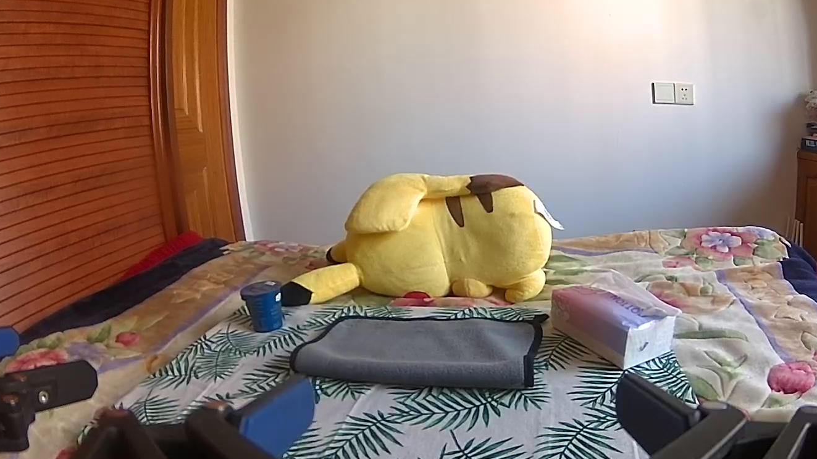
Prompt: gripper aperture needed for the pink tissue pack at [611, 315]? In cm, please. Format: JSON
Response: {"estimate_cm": 9.9}

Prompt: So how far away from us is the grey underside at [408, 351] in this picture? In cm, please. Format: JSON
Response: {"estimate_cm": 56.2}

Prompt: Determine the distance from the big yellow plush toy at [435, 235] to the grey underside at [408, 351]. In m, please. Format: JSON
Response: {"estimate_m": 0.292}

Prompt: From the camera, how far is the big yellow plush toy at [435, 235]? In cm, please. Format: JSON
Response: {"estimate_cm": 80.3}

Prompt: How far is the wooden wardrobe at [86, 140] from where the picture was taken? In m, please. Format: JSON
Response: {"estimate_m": 0.673}

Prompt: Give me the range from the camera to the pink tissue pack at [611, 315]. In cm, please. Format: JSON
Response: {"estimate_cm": 51.7}

